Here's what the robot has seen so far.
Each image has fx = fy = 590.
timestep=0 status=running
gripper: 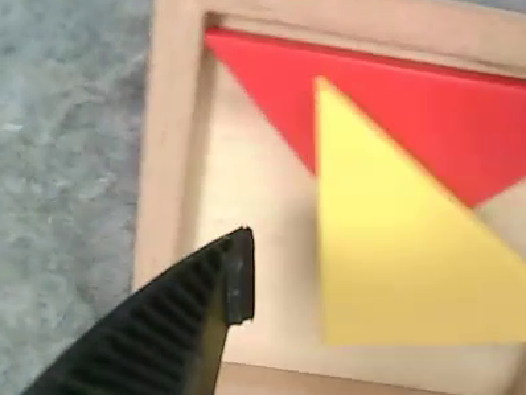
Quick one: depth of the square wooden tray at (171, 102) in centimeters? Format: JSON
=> {"estimate_cm": 13.1}
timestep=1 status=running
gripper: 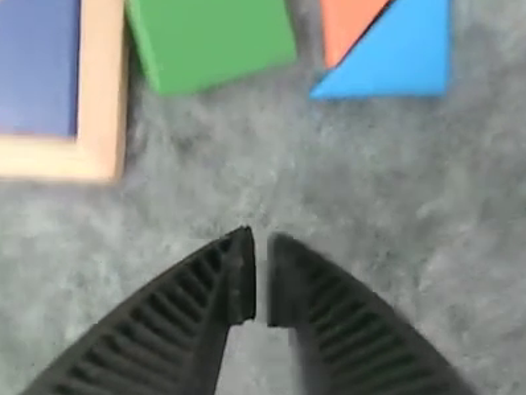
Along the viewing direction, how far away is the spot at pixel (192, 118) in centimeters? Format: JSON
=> {"estimate_cm": 15.4}
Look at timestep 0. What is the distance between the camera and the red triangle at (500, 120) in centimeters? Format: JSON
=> {"estimate_cm": 12.9}
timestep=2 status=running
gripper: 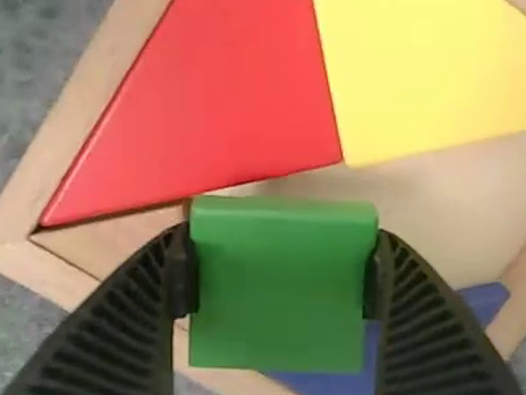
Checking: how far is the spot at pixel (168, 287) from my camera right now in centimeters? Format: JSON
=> {"estimate_cm": 10.7}
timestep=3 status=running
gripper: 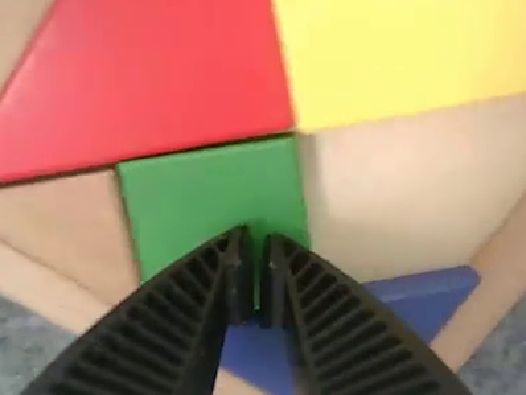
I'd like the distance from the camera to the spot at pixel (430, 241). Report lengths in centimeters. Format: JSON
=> {"estimate_cm": 13.2}
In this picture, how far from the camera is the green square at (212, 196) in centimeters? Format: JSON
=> {"estimate_cm": 11.9}
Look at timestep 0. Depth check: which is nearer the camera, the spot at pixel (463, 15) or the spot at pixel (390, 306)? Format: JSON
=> {"estimate": "spot at pixel (463, 15)"}
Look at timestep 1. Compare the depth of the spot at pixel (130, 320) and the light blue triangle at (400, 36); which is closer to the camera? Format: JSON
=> {"estimate": "spot at pixel (130, 320)"}
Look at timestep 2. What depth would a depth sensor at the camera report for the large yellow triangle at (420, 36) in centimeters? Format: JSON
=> {"estimate_cm": 12.5}
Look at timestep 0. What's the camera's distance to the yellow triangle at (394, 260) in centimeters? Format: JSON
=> {"estimate_cm": 13.3}
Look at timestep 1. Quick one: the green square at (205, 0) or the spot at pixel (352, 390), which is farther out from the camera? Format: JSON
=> {"estimate": "green square at (205, 0)"}
